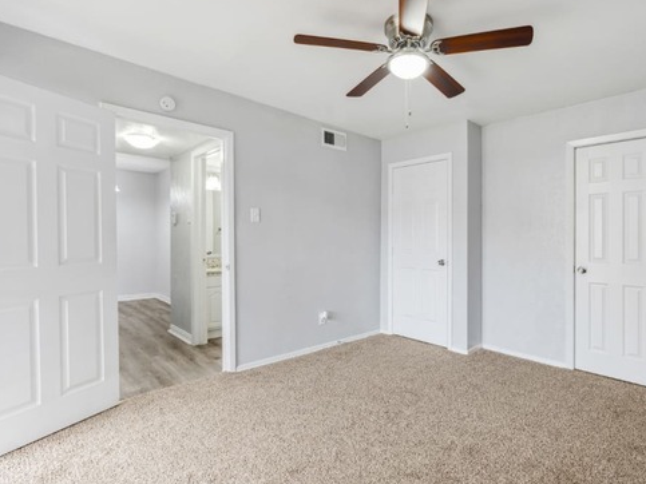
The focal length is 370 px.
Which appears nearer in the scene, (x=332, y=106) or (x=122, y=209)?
(x=332, y=106)

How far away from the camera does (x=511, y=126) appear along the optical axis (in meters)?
3.47

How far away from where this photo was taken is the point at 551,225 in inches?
126

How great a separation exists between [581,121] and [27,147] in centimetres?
403

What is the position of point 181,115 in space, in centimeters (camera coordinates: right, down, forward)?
(-108, -99, 301)

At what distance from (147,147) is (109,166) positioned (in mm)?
1956

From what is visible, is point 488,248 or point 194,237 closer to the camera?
point 488,248

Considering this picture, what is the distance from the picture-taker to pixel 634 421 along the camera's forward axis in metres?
2.17

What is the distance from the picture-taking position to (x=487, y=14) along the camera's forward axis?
1.86m

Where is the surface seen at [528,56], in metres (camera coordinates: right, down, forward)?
(1.36, -1.22, 2.25)

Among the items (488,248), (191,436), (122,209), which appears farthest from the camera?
(122,209)

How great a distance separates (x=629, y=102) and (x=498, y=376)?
99.5 inches

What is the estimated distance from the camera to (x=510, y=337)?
3.52m

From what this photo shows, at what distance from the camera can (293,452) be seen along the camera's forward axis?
6.82 ft

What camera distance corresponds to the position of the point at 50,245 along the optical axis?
2.36m

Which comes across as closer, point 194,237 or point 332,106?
point 332,106

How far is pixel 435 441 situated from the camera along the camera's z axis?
2.08 m

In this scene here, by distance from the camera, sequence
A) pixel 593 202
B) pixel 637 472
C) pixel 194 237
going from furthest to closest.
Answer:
1. pixel 194 237
2. pixel 593 202
3. pixel 637 472

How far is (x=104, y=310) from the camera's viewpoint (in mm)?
2643

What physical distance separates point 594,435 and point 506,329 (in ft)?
5.10

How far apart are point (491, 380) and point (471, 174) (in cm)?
197

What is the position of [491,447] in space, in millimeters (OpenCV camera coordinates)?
(964, 1166, 1998)

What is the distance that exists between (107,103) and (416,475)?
2997mm
